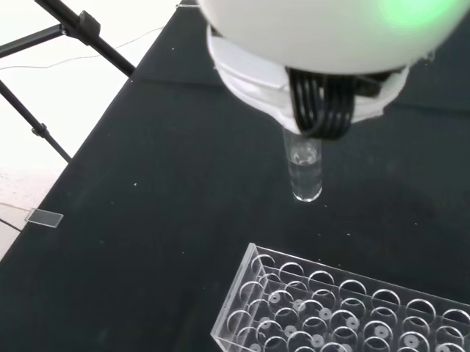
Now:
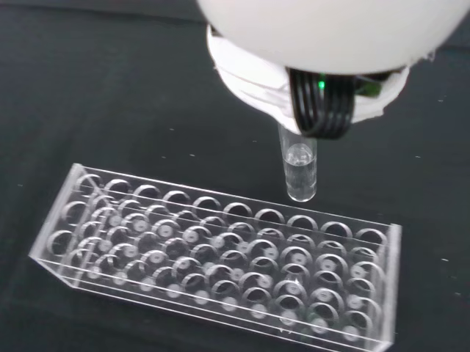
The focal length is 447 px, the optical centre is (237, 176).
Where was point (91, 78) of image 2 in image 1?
[245, 152]
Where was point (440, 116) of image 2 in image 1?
out of view
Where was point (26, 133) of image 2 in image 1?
[187, 203]
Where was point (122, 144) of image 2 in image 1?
[276, 218]
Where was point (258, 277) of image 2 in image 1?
out of view
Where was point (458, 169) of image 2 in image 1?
out of view
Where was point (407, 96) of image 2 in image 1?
out of view
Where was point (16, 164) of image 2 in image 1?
[179, 232]
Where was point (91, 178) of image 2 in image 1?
[261, 258]
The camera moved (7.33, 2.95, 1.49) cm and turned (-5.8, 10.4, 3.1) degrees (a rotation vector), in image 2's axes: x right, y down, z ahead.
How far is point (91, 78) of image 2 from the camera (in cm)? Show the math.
In image 1: (245, 152)
Lens distortion: small
Without the rotation = (245, 152) rotated by (5.8, -10.4, -3.1) degrees = (160, 107)
Disparity in x = 160 - 91 = 69 px
Pixels from centre = 160 - 237 = -77 px
Depth = (focal length · move right - pixels from centre · move ahead) / disparity = (447 · 7.33 - (-77) · 1.49) / 69 = (3276.51 - (-114.73)) / 69 = 3391.24 / 69 = 49.1 cm
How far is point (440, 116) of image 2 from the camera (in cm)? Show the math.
In image 1: out of view, so can't triangulate
Depth ≈ 44.6 cm
